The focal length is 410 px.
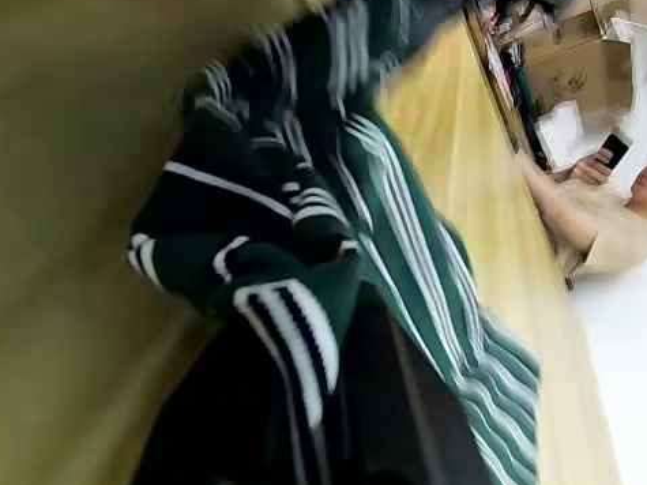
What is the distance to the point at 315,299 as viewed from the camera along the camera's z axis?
6.5 cm

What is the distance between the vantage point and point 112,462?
92 millimetres

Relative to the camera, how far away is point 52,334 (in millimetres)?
90

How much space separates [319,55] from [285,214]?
9.8 cm

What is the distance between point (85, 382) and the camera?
9.2 centimetres

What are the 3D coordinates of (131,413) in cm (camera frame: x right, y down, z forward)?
(-4.5, 4.0, 9.7)

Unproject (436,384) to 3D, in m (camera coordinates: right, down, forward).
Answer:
(0.017, 0.022, 0.063)

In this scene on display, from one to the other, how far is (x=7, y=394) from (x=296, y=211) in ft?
0.229

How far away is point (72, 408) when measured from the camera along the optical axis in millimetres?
89

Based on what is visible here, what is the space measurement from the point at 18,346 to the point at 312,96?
125mm

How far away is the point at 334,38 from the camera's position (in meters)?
0.170

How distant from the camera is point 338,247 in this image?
0.087 meters

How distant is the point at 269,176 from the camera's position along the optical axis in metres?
0.105

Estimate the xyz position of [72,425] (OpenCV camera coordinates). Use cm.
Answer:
(-5.4, 4.0, 8.8)

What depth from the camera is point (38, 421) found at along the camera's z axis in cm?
8.4
